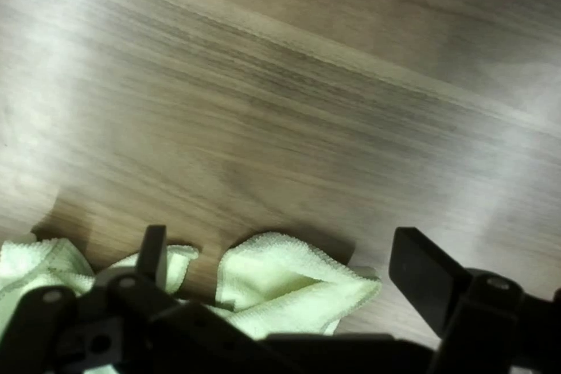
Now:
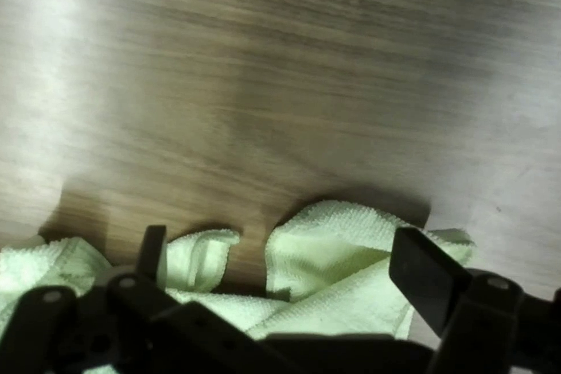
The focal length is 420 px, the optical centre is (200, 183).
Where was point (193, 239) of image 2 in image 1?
hidden
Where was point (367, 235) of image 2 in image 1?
[298, 264]
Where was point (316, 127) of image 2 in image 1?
[270, 172]
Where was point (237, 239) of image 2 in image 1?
[196, 255]
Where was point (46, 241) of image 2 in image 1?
[39, 239]
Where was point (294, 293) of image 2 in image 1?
[237, 305]
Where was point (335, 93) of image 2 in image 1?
[287, 148]
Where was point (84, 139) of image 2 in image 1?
[81, 159]
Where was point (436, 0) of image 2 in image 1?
[370, 88]
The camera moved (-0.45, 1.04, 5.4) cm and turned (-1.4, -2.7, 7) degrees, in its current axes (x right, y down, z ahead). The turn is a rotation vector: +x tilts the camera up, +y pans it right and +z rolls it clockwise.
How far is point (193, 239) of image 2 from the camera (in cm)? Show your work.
In image 1: hidden, so can't triangulate
Depth ≈ 24.3 cm
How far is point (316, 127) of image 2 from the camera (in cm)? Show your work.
In image 1: (270, 172)
Lens distortion: small
With the camera's turn undone = (270, 172) rotated by (1.4, 2.7, -7) degrees = (288, 152)
Shift in x = 288 − 316 = -28 px
Pixels from centre = 288 − 200 = 88 px
Depth = (focal length × move right − pixels from centre × move ahead) / shift = (420 × (-0.45) − 88 × 5.4) / (-28) = (-189 − 475.2) / (-28) = -664.2 / (-28) = 23.7 cm
